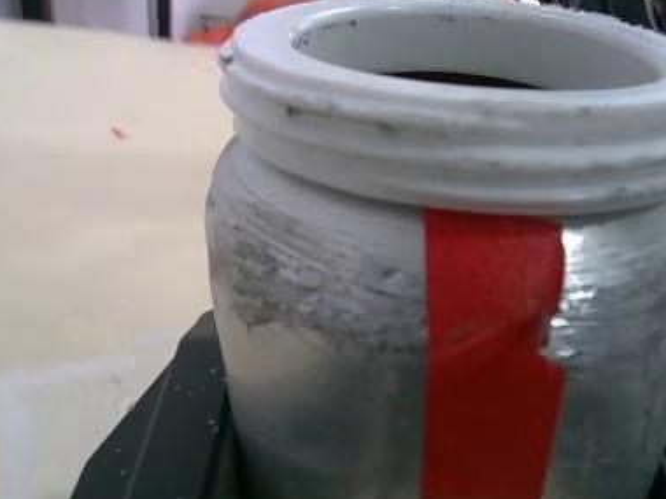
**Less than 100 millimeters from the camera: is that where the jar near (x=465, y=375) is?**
Yes

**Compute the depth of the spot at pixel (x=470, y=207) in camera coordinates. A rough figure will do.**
54 millimeters

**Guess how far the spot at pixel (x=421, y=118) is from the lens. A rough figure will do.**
51 millimeters

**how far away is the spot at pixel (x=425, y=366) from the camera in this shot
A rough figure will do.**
53 millimeters

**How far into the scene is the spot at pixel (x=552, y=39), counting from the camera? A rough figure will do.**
70 millimeters

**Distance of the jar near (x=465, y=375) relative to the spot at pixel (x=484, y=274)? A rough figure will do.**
8 millimeters

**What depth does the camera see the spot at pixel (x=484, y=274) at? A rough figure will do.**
53 millimeters

